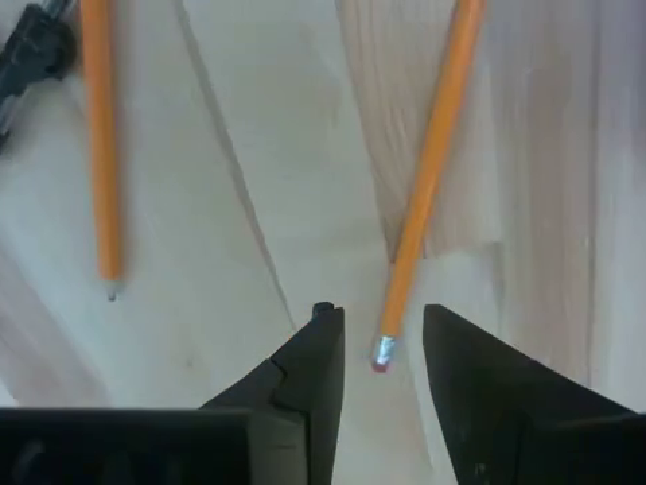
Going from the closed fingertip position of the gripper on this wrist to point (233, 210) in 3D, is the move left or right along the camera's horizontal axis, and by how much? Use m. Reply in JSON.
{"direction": "left", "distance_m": 0.048}

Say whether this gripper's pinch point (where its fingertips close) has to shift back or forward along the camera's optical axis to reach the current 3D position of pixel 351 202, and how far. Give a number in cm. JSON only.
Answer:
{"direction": "forward", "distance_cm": 4.9}

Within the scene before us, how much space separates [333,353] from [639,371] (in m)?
0.185

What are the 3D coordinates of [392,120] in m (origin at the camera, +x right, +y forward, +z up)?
(0.023, 0.145, 0.040)

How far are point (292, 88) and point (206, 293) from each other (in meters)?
0.085

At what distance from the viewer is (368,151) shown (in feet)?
0.490

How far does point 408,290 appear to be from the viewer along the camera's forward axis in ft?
0.561

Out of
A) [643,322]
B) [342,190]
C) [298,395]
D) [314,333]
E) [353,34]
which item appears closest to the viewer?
[298,395]

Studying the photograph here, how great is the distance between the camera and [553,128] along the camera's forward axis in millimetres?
144

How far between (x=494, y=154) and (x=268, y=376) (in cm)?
11.7

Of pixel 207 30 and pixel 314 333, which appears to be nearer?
pixel 314 333

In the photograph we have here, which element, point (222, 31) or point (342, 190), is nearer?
point (222, 31)

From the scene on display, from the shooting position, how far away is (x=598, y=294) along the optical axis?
0.567 feet

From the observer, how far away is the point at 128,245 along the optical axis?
16.7 cm

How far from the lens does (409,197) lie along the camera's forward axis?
0.511 ft

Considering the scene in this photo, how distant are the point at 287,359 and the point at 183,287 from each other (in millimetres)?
111

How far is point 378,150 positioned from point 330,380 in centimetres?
9.4

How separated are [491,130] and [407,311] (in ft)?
0.253

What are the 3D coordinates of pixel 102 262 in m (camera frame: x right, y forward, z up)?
(-0.082, 0.166, -0.007)

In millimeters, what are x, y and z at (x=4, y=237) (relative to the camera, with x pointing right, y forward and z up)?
(-117, 166, 2)

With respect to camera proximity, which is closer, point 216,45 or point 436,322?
point 436,322

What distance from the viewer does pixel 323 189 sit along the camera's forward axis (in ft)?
0.510

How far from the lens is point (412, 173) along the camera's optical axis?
0.500 ft

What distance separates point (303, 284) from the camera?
17.3 cm

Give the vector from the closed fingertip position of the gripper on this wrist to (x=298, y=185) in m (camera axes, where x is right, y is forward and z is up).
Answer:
(-0.024, 0.047, 0.039)

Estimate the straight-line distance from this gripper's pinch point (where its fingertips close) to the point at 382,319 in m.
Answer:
0.072

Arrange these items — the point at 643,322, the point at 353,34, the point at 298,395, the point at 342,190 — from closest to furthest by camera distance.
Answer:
the point at 298,395 < the point at 353,34 < the point at 342,190 < the point at 643,322
